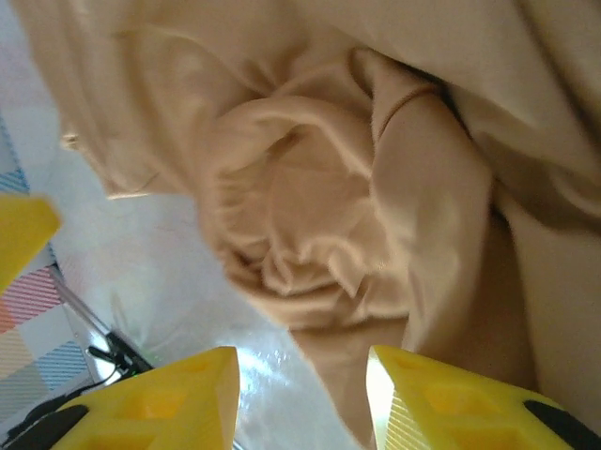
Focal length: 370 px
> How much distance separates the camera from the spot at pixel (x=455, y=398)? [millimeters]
71 millimeters
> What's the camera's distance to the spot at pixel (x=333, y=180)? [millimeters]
122 millimeters
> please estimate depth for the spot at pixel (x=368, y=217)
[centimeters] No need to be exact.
12 centimeters
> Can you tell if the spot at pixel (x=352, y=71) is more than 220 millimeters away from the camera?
no
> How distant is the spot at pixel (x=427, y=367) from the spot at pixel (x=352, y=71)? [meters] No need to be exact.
0.08 meters
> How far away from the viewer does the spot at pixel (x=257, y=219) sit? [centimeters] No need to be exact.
14 centimeters
